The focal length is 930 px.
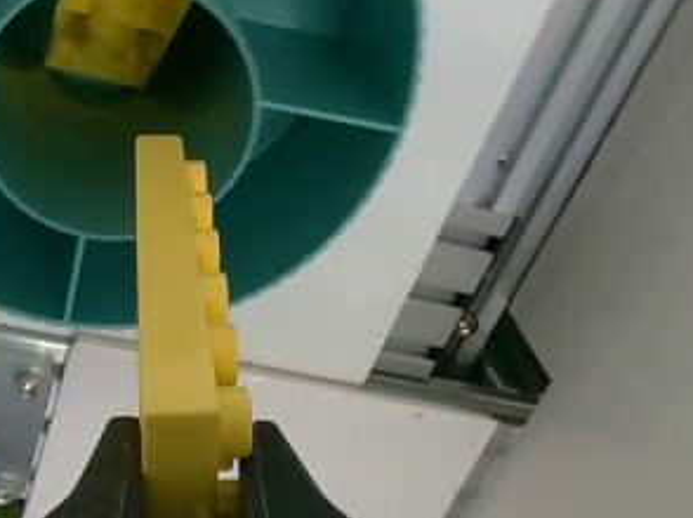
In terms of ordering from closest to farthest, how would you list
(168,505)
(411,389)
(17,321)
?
(168,505) → (17,321) → (411,389)

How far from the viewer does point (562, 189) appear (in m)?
0.41

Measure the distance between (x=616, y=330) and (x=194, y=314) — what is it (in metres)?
0.29

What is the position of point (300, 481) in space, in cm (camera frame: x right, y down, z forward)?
(-0.6, 2.7, 11.2)

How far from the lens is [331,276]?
0.37 m

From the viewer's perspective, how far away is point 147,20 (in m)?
0.25

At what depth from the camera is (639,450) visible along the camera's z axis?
1.193 feet

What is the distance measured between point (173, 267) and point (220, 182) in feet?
0.25

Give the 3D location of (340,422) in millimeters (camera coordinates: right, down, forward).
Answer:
(-4, 72, 410)

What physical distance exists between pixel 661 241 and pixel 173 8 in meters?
0.22

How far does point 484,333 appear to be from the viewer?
0.44m

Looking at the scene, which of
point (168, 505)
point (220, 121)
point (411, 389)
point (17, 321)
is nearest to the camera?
point (168, 505)

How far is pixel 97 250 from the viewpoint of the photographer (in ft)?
0.84

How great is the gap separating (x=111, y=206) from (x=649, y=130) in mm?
252

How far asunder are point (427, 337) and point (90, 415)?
0.505 feet

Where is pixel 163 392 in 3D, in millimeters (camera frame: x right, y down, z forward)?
(-23, 17, 116)

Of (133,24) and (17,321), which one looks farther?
(17,321)

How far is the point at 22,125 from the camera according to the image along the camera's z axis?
0.723 feet

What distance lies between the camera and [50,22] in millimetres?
259

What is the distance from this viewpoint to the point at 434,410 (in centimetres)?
41.7

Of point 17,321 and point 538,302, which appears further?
point 538,302

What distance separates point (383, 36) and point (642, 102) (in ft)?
0.60

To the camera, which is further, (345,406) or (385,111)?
(345,406)
